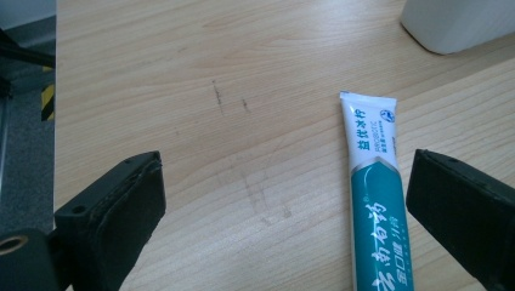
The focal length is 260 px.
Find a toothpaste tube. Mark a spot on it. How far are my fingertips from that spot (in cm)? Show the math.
Where the fingertips would meet: at (280, 163), depth ≈ 11.4 cm
Toothpaste tube: at (377, 200), depth ≈ 16.5 cm
Ahead = object depth - fingertip depth = 16.5 - 11.4 = 5.1 cm
Right of the fingertips ≈ 6.5 cm
Down from the fingertips ≈ 2.7 cm
Straight-line distance = sqrt(ahead^2 + right^2 + down^2) = sqrt(5.1^2 + 6.5^2 + 2.7^2) = 8.7 cm
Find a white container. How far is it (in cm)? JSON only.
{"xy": [456, 24], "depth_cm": 21.6}
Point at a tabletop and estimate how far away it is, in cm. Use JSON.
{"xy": [182, 61], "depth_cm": 26.6}
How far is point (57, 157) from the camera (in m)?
0.225
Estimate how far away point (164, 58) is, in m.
0.270
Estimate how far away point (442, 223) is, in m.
0.077
